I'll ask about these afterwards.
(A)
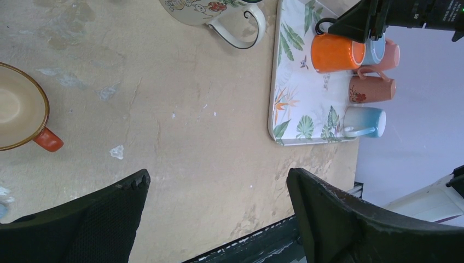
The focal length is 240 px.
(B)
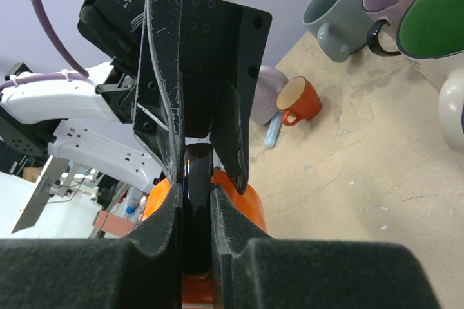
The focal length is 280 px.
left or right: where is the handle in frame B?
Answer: Right
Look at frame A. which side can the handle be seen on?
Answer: Left
